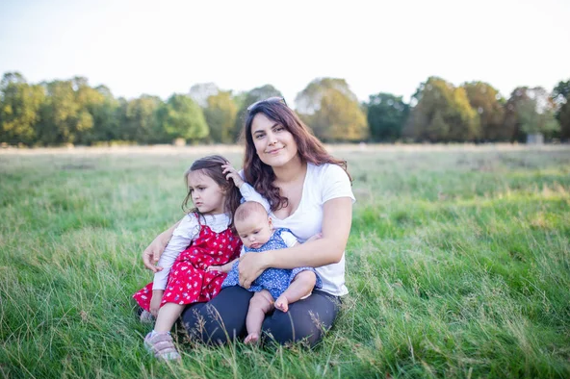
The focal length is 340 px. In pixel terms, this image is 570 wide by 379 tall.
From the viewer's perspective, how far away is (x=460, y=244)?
12.8 feet

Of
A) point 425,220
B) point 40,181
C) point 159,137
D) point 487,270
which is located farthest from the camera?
point 159,137

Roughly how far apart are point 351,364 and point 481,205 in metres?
4.92

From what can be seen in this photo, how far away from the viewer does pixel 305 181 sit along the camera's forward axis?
2673 mm

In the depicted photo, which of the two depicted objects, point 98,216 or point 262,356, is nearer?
point 262,356

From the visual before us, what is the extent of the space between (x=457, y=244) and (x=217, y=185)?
289 centimetres

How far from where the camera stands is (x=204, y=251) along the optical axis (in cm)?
273

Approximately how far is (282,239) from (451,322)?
131cm

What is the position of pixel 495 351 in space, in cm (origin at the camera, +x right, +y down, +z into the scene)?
(118, 91, 188)

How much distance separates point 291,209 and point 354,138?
156 ft

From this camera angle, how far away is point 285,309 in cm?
214

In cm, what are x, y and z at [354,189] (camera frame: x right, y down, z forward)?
(166, -1, 800)

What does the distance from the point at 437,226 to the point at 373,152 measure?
18.6 m

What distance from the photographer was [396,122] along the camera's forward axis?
179 feet

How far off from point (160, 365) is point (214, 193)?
129 centimetres

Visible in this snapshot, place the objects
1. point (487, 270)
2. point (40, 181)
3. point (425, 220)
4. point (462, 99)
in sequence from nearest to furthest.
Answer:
point (487, 270)
point (425, 220)
point (40, 181)
point (462, 99)

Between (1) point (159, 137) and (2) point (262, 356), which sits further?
(1) point (159, 137)

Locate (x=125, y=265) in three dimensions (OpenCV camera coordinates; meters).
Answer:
(-1.70, 0.81, 3.61)

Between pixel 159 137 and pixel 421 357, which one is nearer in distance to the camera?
pixel 421 357

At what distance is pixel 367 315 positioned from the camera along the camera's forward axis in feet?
8.39

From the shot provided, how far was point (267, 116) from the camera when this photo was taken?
8.70 feet

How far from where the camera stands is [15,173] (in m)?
10.3

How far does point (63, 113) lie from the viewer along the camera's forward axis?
4282 cm
